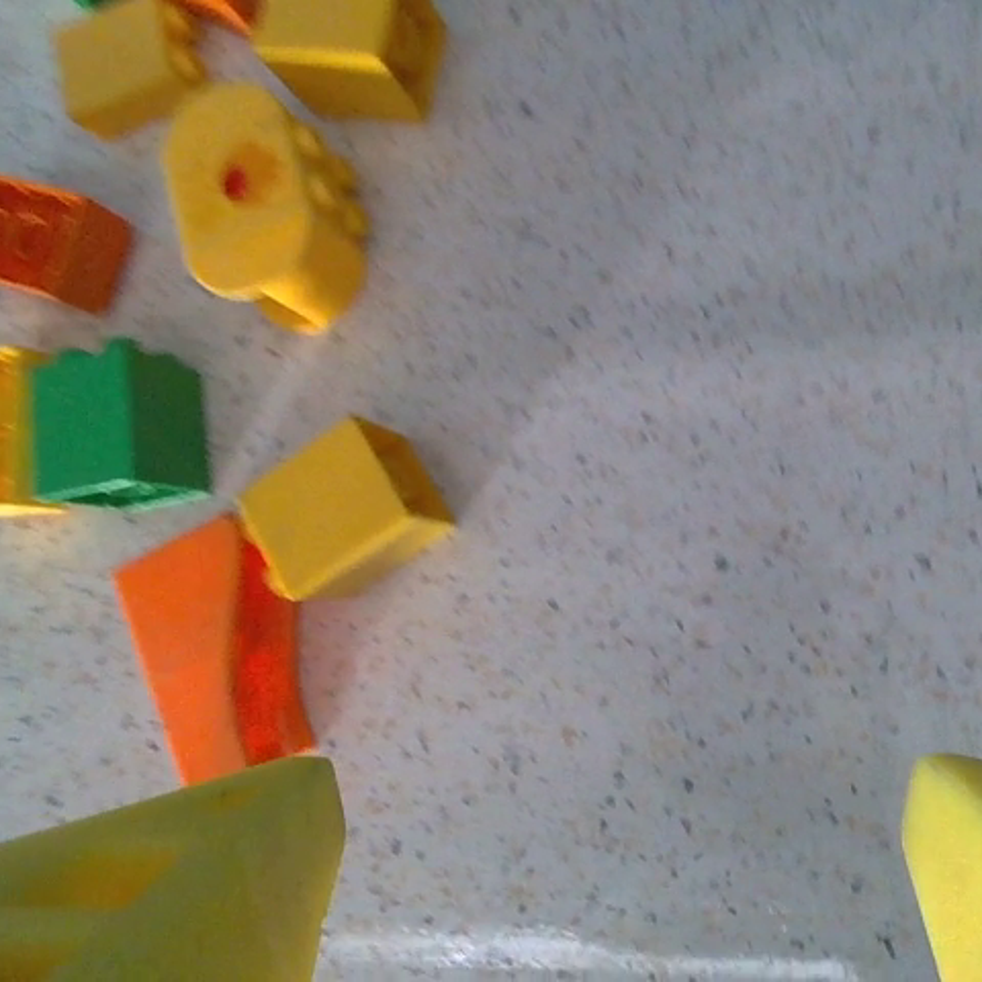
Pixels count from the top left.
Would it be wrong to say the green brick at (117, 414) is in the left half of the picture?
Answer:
no
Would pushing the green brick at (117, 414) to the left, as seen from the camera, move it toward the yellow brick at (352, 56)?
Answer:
no
